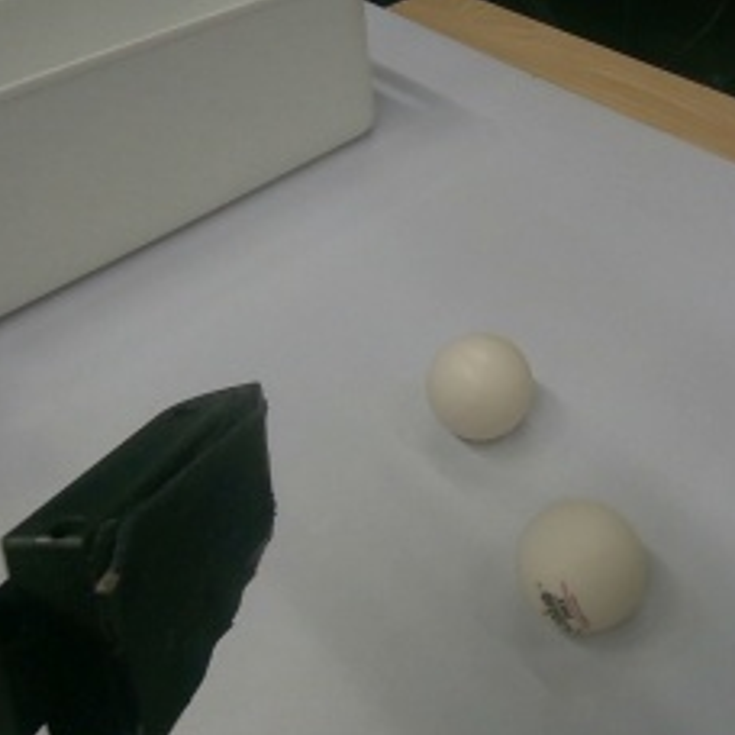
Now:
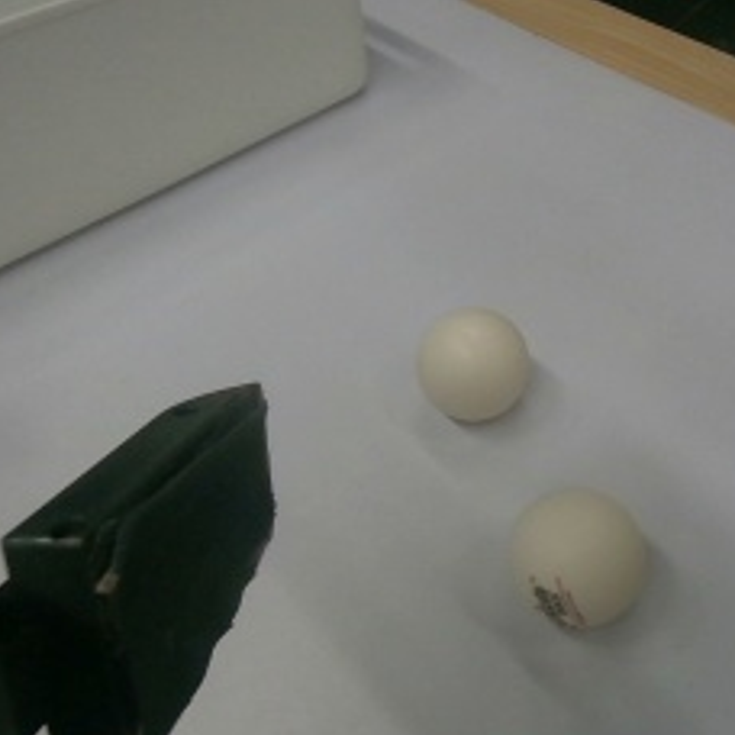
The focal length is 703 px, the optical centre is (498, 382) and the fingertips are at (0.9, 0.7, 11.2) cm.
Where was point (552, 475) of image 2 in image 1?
[556, 490]
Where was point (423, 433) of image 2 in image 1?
[432, 452]
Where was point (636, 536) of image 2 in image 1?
[637, 545]
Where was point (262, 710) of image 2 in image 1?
[271, 720]
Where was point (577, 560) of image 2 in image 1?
[582, 566]
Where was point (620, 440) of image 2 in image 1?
[621, 456]
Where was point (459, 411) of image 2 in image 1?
[466, 430]
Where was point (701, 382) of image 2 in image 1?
[697, 401]
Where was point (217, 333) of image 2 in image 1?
[231, 359]
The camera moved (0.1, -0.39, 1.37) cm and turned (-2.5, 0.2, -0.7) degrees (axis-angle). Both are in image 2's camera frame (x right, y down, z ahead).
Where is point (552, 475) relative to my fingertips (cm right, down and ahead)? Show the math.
Same point in image 1: (556, 490)
Lens distortion: small
With the camera's turn undone = (556, 490) rotated by (2.5, -0.2, 0.7) degrees = (552, 459)
Parallax in y = 459 - 475 = -16 px
Pixels from centre = 459 - 382 = 77 px
Depth = (focal length * move down - pixels from centre * move ahead) / parallax = (703 * (-0.39) - 77 * 1.37) / (-16) = (-274.17 - 105.49) / (-16) = -379.66 / (-16) = 23.7 cm
Right of the camera = (x - centre x) * depth / focal length = (552 - 498) * 23.7 / 703 = 1.8 cm
Down from the camera = (y - centre y) * depth / focal length = (475 - 382) * 23.7 / 703 = 3.1 cm
Offset = (right, down, depth) - fingertips = (1.8, 3.1, 23.7) - (0.9, 0.7, 11.2) = (0.9, 2.4, 12.5) cm
If I closed now, would that point be between the fingertips? no
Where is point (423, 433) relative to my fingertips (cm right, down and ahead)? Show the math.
Same point in image 1: (432, 452)
Lens distortion: small
With the camera's turn undone = (432, 452) rotated by (2.5, -0.2, 0.7) degrees = (429, 420)
Parallax in y = 420 - 433 = -13 px
Pixels from centre = 420 - 382 = 38 px
Depth = (focal length * move down - pixels from centre * move ahead) / parallax = (703 * (-0.39) - 38 * 1.37) / (-13) = (-274.17 - 52.06) / (-13) = -326.23 / (-13) = 25.1 cm
Right of the camera = (x - centre x) * depth / focal length = (423 - 498) * 25.1 / 703 = -2.7 cm
Down from the camera = (y - centre y) * depth / focal length = (433 - 382) * 25.1 / 703 = 1.8 cm
Offset = (right, down, depth) - fingertips = (-2.7, 1.8, 25.1) - (0.9, 0.7, 11.2) = (-3.6, 1.1, 13.9) cm
If I closed now, would that point be between the fingertips? no
